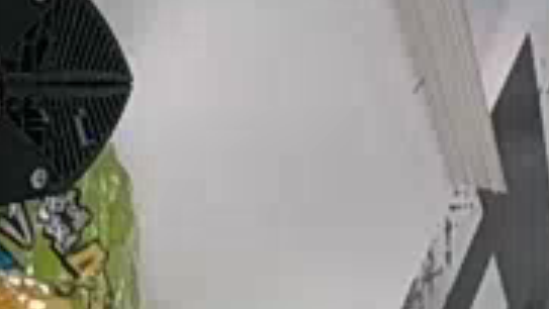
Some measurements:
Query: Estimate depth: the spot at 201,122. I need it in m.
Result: 0.315
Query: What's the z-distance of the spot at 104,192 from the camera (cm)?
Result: 24.7
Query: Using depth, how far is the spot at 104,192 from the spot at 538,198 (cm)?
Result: 381.9
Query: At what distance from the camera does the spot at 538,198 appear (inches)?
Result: 146.4
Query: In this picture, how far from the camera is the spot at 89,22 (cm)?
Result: 20.8
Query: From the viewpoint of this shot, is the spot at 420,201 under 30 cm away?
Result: no
